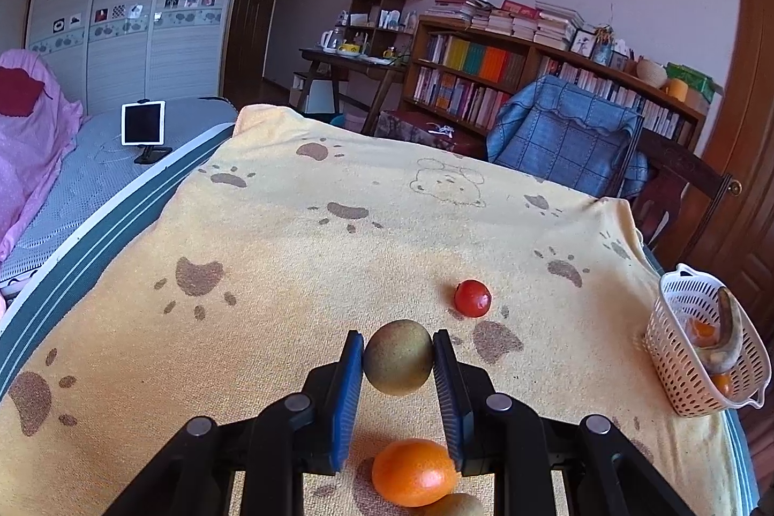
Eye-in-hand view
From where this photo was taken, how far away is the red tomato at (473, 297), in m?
I'd estimate 0.251 metres.
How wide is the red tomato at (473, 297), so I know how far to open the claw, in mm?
Best guess: 29 millimetres.
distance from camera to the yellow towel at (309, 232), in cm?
Its depth is about 28.5 centimetres.
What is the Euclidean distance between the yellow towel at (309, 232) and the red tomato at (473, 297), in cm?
About 15.1 centimetres apart.
